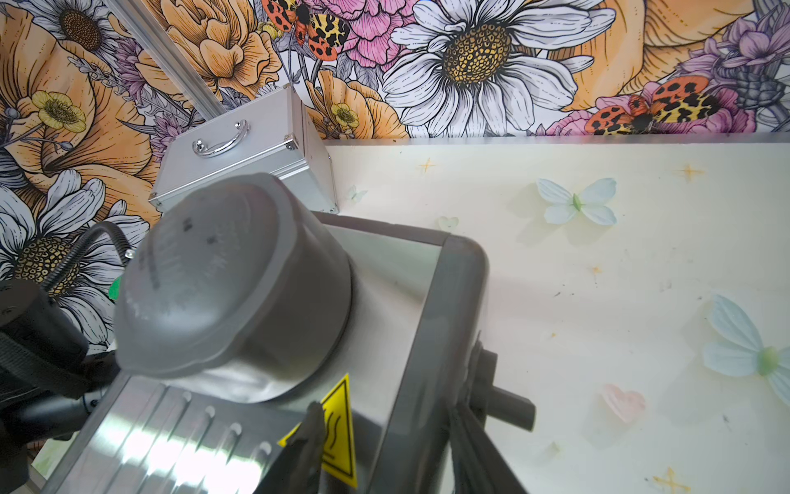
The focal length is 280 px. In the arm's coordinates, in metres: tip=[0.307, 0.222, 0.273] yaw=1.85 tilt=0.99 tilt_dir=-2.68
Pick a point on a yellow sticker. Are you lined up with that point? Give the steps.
Yellow sticker: pixel (337, 427)
Where the gripper would land if lowered straight down: (389, 416)
Gap right in the picture ≈ -0.019 m
Gap up in the picture ≈ -0.003 m
Picture right, in the arm's axes = (cos(yaw), sin(yaw)) = (cos(1.85), sin(1.85)) = (-0.276, 0.961)
Picture up, in the arm's axes = (-sin(yaw), cos(yaw)) = (-0.961, -0.276)
Move = gap right * picture right + gap up * picture up = -0.019 * (-0.276, 0.961) + (-0.003) * (-0.961, -0.276) = (0.008, -0.017) m
Goal = tip + move = (0.307, 0.222) + (0.008, -0.017) = (0.315, 0.205) m
Distance to move = sqrt(0.008^2 + (-0.017)^2) = 0.019 m
Lined up (within 0.02 m)? 0.019 < 0.02, so yes
